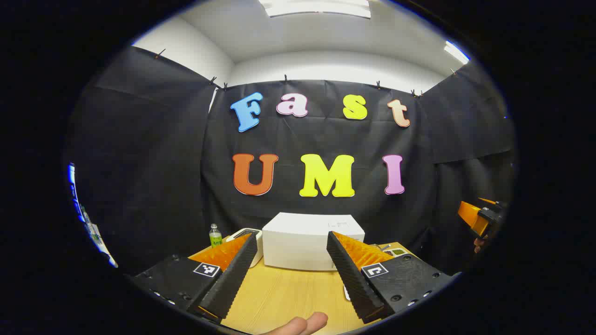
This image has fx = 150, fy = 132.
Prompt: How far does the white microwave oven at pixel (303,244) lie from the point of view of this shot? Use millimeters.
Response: Roughly 484 millimeters

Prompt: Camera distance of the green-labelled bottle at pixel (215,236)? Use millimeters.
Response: Roughly 523 millimeters

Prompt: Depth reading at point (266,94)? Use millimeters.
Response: Roughly 987 millimeters

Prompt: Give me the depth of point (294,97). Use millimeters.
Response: Roughly 972 millimeters

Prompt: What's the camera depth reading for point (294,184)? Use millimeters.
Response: Roughly 887 millimeters

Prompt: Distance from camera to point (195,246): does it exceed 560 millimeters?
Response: Yep

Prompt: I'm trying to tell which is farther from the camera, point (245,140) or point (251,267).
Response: Point (245,140)

